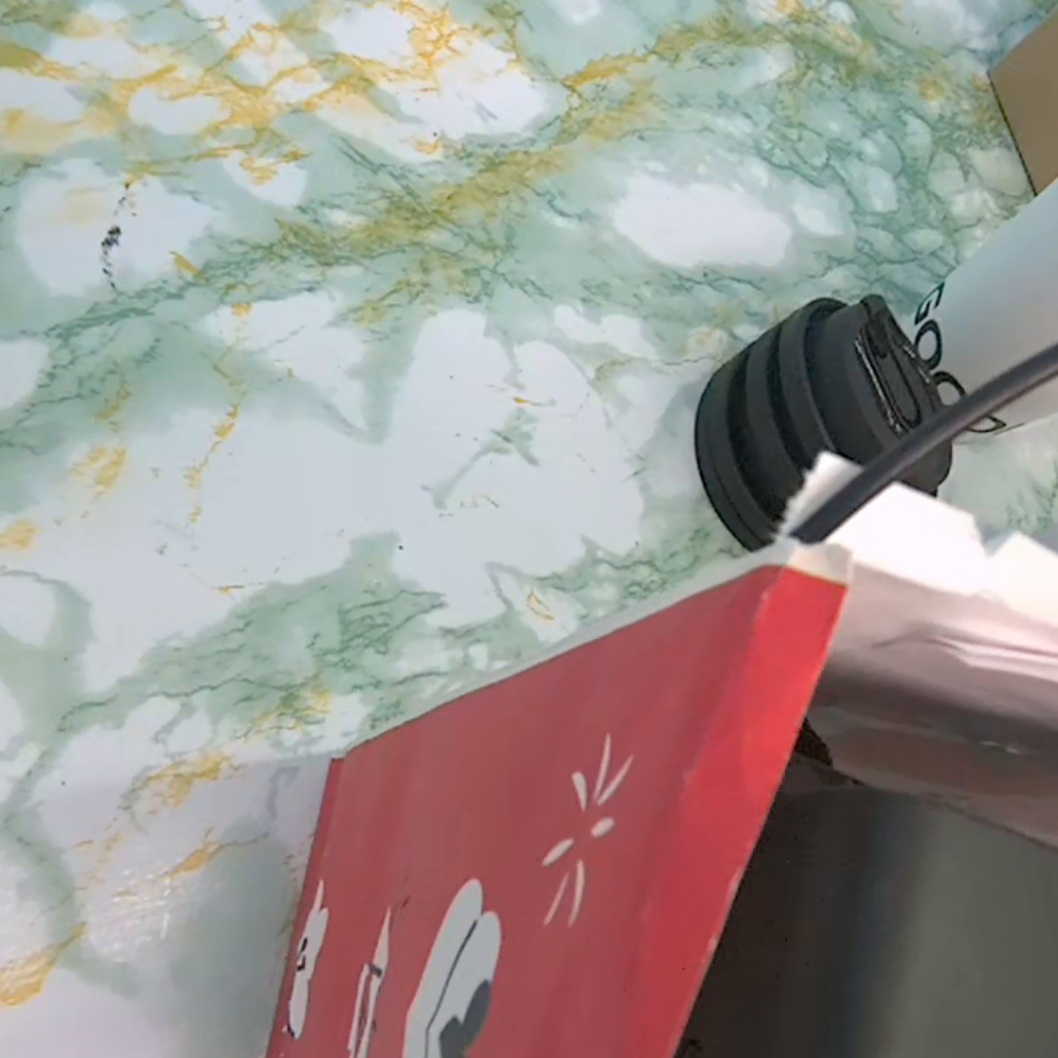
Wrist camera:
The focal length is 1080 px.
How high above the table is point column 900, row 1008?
It's 256 mm up.
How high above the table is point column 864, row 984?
Its height is 254 mm.
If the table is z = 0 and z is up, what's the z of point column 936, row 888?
It's 256 mm up.
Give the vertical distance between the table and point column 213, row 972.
It's 0 mm up.
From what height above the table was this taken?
It's 344 mm up.
